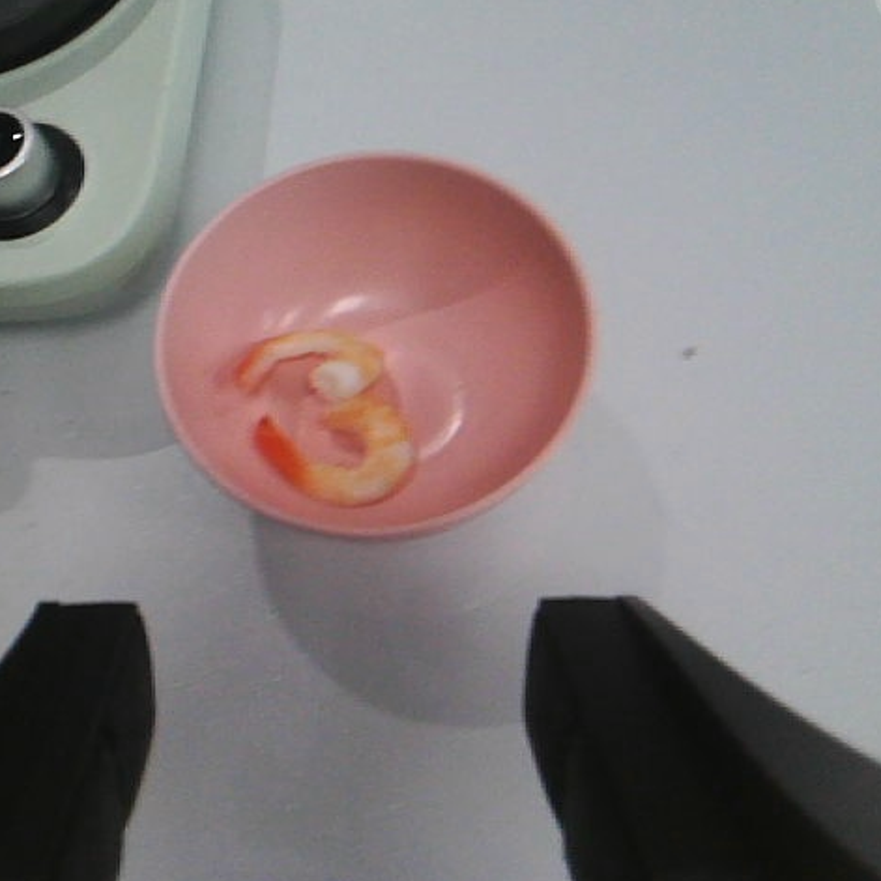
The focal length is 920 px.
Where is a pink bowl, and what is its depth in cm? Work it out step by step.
Location: (509, 274)
Opposite edges: (158, 346), (590, 346)
Apparent span = 590 - 158 = 432 px
Physical span ~ 13.2 cm
Distance = focal length * physical span / apparent span = 920 * 13.2 / 432 = 28.1 cm
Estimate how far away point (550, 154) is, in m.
0.37
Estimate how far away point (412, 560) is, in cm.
31.0
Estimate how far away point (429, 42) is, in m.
0.40
